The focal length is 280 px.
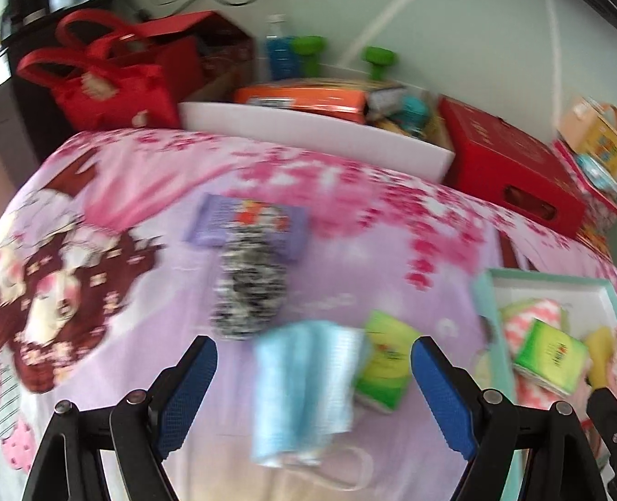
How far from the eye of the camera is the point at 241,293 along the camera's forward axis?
0.551ft

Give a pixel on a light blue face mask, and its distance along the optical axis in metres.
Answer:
[302,389], 0.144 metres

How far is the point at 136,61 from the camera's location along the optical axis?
0.293 meters

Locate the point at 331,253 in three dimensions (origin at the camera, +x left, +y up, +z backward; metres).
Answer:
(-0.021, -0.003, -0.253)

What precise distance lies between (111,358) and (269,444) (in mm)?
140

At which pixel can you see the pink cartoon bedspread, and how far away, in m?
[130,205], 0.265 m

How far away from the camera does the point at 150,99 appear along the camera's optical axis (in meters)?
0.339

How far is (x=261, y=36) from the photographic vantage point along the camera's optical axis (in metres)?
0.505

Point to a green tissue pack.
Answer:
[383,370]

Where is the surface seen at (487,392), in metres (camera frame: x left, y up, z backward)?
(-0.055, -0.043, -0.066)

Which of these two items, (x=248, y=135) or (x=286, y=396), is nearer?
(x=286, y=396)

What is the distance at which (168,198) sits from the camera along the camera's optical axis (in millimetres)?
277

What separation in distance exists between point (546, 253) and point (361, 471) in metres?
0.362

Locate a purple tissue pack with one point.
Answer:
[243, 220]

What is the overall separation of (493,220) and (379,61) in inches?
15.30

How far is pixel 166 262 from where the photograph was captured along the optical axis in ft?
0.744

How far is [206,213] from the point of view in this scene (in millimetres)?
249

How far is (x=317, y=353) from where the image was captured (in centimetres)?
15.8

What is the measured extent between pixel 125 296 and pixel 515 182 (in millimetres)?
562

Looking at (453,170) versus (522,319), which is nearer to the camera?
(522,319)

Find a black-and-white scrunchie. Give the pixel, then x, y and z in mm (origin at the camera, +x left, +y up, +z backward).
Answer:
(247, 297), at (38, -29, -170)

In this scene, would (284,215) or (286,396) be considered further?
(284,215)
